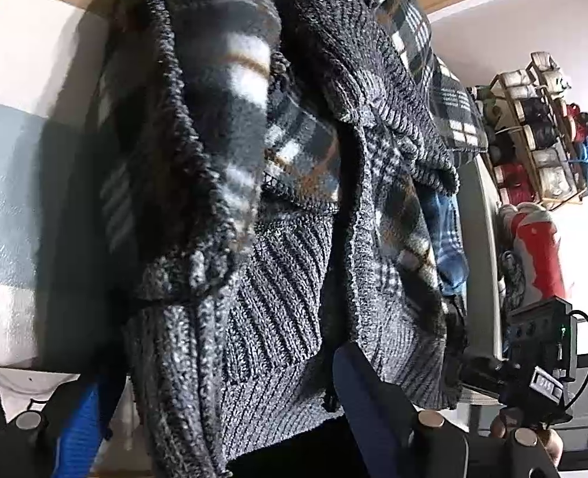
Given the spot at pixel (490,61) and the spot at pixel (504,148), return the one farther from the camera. the spot at pixel (490,61)
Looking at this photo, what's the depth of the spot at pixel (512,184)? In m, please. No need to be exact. 1.3 m
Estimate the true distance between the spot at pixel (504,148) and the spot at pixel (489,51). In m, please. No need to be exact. 0.8 m
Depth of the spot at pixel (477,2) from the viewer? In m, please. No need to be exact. 1.6 m
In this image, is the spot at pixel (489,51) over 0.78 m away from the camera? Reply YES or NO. YES
